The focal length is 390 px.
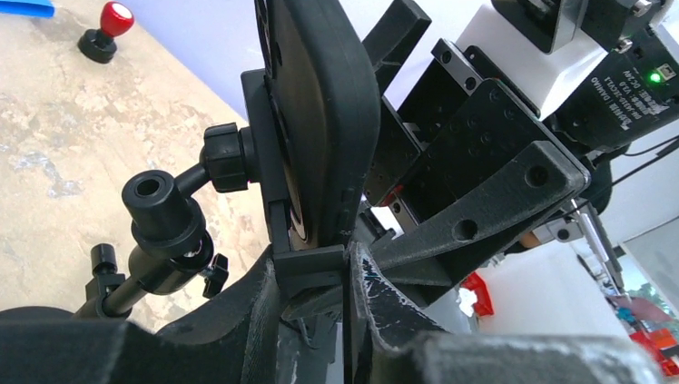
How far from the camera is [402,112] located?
21.9cm

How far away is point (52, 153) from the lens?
0.390 m

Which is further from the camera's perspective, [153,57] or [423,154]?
[153,57]

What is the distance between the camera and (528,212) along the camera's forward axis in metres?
0.142

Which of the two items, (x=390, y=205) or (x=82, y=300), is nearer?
(x=390, y=205)

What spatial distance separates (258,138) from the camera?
149mm

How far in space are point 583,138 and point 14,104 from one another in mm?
496

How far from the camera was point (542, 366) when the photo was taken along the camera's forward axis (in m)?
0.034

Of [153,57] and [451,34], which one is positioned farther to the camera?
[451,34]

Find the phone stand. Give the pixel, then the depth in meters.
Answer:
(167,211), 0.157 meters

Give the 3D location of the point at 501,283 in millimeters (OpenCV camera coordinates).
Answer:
(1288, 727, 3092)

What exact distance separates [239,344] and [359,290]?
4.7 cm

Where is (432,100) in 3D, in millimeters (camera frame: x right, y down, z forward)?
(49, -49, 206)

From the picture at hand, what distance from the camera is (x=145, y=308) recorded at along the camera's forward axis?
0.373m

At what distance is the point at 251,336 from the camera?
0.077 metres

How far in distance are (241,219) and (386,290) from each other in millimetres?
471

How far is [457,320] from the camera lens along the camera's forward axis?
2.855ft
